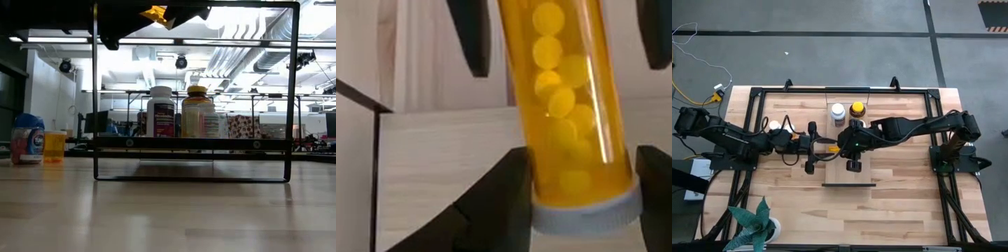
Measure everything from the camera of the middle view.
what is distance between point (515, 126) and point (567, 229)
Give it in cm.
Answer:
19.4 cm
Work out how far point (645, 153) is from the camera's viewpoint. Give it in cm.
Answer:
9.8 cm
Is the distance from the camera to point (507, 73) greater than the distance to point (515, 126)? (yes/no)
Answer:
yes
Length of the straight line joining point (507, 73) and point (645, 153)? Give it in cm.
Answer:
24.7 cm
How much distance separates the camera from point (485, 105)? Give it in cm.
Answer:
33.4 cm
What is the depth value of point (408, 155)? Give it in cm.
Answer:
28.7 cm
